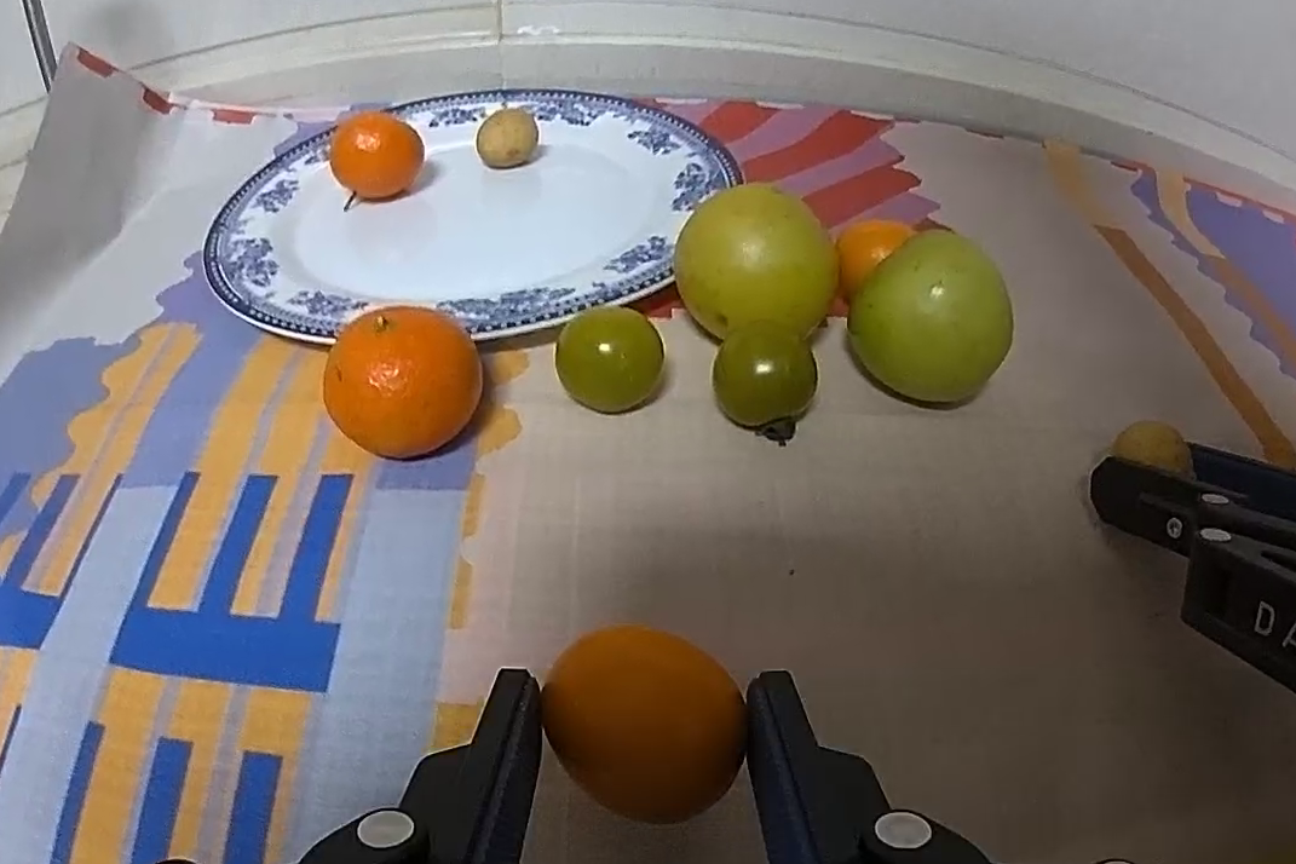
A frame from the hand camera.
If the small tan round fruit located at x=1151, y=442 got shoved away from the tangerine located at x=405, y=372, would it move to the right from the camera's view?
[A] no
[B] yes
B
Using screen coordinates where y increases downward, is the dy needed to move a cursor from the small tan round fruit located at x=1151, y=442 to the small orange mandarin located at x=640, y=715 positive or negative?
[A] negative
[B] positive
B
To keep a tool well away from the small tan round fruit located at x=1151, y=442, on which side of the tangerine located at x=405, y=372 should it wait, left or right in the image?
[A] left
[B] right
A
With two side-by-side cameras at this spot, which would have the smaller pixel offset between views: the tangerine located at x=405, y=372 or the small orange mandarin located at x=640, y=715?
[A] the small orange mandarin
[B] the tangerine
B
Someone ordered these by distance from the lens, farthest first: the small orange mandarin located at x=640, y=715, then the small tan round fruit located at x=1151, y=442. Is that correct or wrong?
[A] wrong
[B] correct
A
